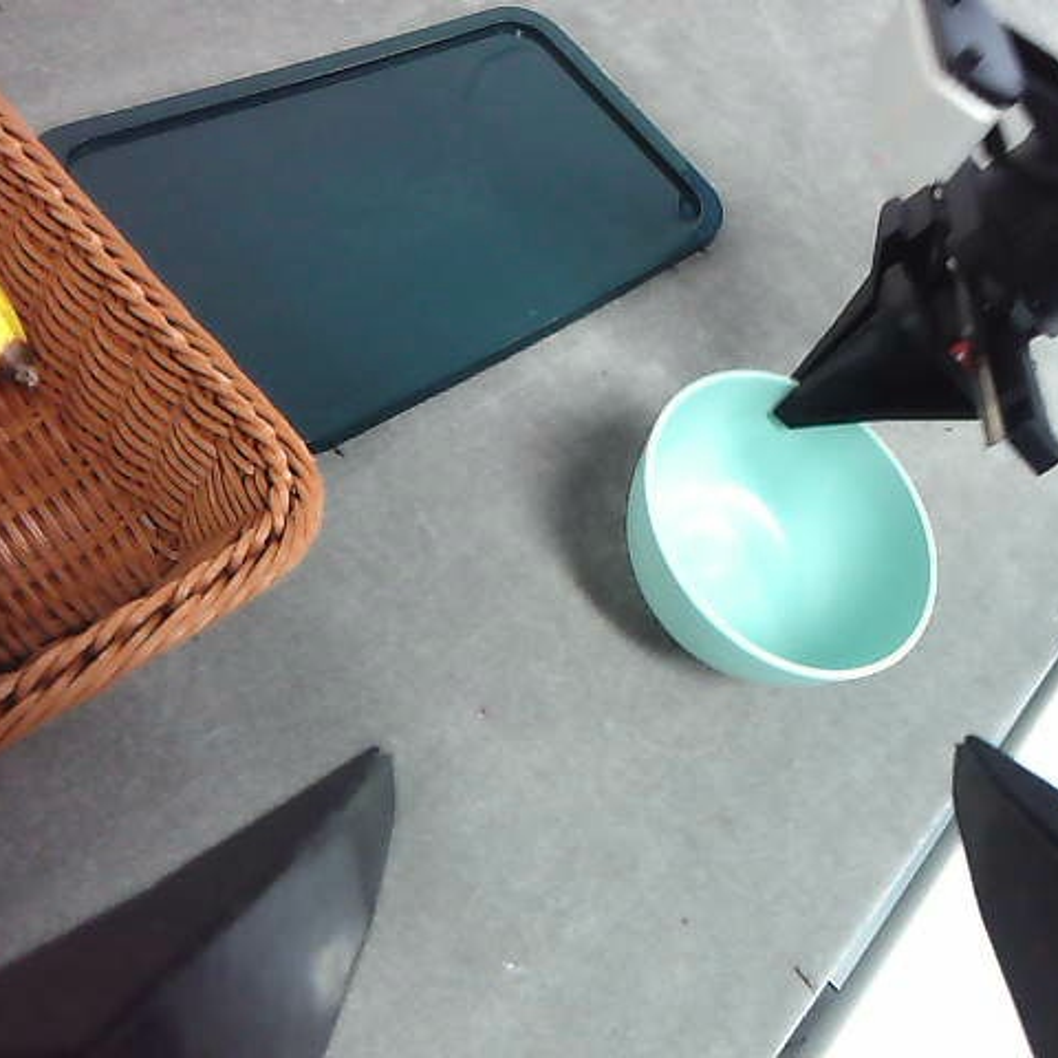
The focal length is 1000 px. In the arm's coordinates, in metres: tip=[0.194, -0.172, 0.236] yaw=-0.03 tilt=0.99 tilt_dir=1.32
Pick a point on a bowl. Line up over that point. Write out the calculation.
Bowl: at (783, 532)
Going straight down, the gripper lands at: (452, 1027)
Offset right in the image ≈ 0.112 m
Offset up in the image ≈ 0.186 m
Image right, in the arm's axes = (cos(yaw), sin(yaw)) = (cos(-0.03), sin(-0.03)) = (1.000, -0.030)
Image up, in the arm's axes = (-sin(yaw), cos(yaw)) = (0.030, 1.000)
Move = offset right × image right + offset up × image up = 0.112 × (1.000, -0.030) + 0.186 × (0.030, 1.000) = (0.118, 0.183) m
New position = tip + move = (0.194, -0.172) + (0.118, 0.183) = (0.312, 0.011) m
Length of the move = √(0.118² + 0.183²) = 0.218 m
Lined up to begin with (within 0.02 m)? 0.218 ≥ 0.02, so no
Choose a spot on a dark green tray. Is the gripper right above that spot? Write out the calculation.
Dark green tray: at (378, 210)
Going straight down, the gripper lands at: (452, 1027)
Offset right in the image ≈ -0.070 m
Offset up in the image ≈ 0.307 m
Image right, in the arm's axes = (cos(yaw), sin(yaw)) = (cos(-0.03), sin(-0.03)) = (1.000, -0.030)
Image up, in the arm's axes = (-sin(yaw), cos(yaw)) = (0.030, 1.000)
Move = offset right × image right + offset up × image up = -0.070 × (1.000, -0.030) + 0.307 × (0.030, 1.000) = (-0.061, 0.309) m
New position = tip + move = (0.194, -0.172) + (-0.061, 0.309) = (0.133, 0.137) m
Length of the move = √((-0.061)² + 0.309²) = 0.315 m
Lined up (within 0.02 m)? 0.315 ≥ 0.02, so no
